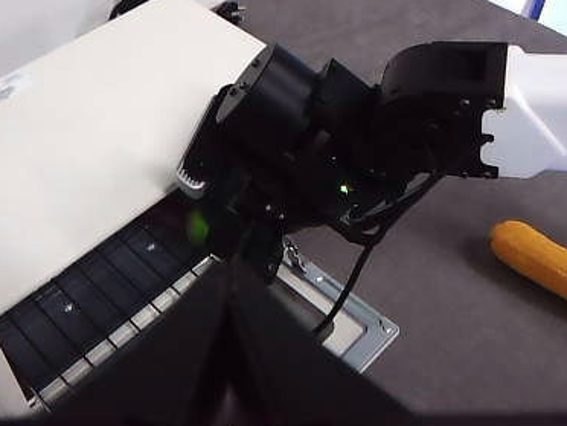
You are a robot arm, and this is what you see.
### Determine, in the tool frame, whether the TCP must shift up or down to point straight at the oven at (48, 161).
Move down.

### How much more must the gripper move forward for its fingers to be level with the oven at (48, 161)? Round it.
The oven at (48, 161): 0.40 m.

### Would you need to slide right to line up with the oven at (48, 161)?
no

